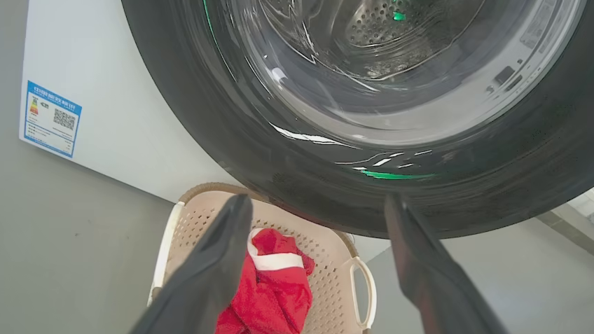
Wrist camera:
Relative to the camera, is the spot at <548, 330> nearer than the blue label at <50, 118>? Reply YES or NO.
NO

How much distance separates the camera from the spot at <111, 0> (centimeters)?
33.8 cm from the camera.

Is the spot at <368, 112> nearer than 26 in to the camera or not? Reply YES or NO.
YES

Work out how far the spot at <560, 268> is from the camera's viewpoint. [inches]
Around 46.6 in.

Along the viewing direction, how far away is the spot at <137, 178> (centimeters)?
Close to 52.1 cm.

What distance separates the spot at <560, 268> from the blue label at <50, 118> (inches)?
Roughly 60.0 in.

